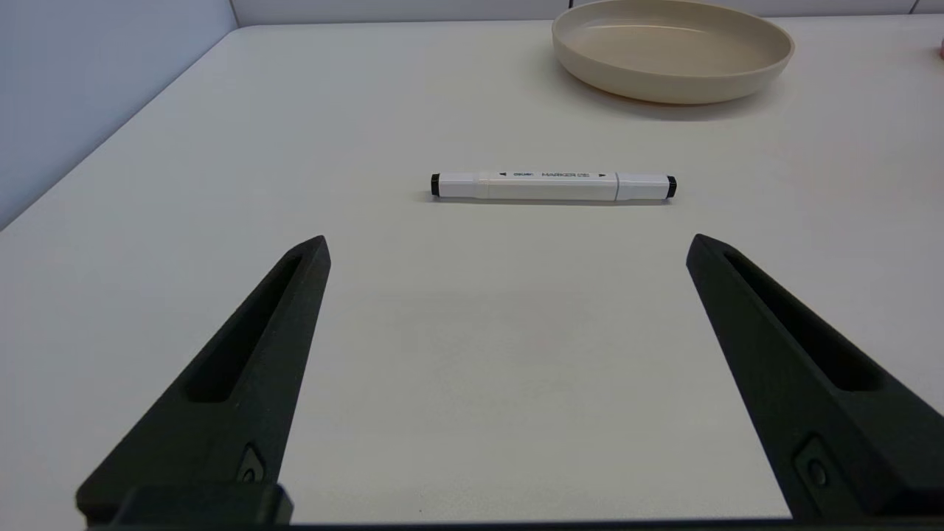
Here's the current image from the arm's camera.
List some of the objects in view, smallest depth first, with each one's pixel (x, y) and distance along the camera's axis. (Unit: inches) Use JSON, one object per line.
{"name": "white marker pen", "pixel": [563, 186], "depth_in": 11.6}
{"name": "beige plate", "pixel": [661, 51], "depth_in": 18.5}

